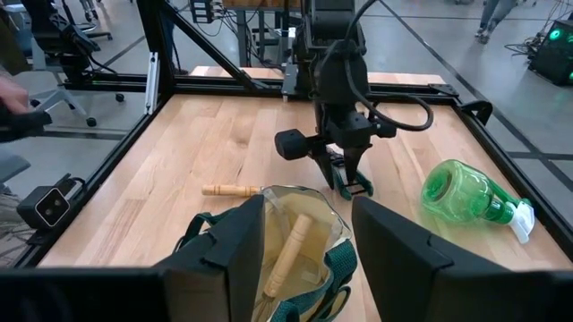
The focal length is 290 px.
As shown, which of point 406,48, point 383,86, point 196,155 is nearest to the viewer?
point 196,155

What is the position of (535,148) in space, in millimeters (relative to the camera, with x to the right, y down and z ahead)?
(1763, -88, 2031)

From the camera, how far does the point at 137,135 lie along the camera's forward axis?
1.960 ft

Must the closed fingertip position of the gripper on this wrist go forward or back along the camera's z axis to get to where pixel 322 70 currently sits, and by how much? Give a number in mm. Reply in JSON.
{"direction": "forward", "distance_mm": 243}

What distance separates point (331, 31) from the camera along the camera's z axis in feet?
1.26

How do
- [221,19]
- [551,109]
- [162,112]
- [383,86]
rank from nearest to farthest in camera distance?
[162,112], [383,86], [221,19], [551,109]

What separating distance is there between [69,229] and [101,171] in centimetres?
12.0

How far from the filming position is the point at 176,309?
3.9 cm

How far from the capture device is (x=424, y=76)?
82.8 cm

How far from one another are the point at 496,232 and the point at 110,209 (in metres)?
0.58

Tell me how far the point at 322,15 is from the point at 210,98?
0.42 m

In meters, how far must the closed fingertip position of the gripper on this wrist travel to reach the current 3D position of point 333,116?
0.30

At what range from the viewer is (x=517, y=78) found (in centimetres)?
292.6

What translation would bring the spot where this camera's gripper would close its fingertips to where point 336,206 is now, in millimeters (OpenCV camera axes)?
(68, 52, 348)

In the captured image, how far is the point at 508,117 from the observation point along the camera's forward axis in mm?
2339

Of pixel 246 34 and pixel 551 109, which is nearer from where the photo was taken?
pixel 246 34

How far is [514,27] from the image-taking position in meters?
4.23

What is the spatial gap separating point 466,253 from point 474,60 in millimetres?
3997

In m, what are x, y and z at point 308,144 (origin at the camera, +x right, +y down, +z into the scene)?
(0.033, -0.025, 0.438)

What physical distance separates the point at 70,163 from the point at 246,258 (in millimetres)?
2110

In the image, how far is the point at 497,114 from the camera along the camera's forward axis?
93.90 inches

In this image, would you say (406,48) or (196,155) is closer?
(196,155)

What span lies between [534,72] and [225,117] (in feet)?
12.26

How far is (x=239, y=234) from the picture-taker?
0.07 m

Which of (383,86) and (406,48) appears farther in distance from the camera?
(406,48)

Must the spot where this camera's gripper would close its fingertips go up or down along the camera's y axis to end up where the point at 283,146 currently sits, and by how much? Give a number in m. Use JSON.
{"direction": "up", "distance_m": 0.041}

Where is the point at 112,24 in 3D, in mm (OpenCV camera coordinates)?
(-2191, -1725, 3626)
